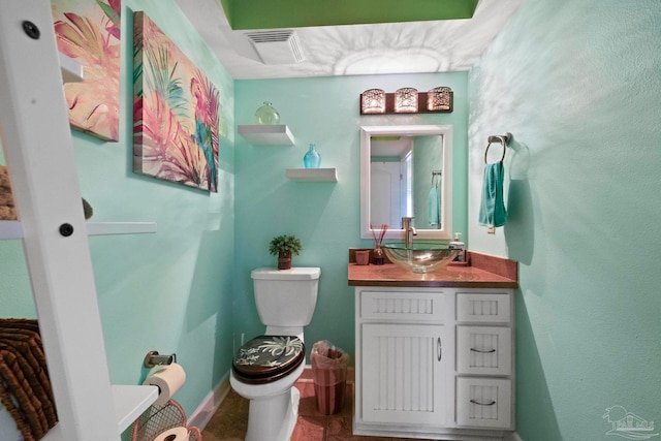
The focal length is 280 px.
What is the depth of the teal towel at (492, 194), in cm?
144.3
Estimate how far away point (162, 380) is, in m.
1.098
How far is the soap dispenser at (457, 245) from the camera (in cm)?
190.3
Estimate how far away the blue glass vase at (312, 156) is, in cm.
193.1
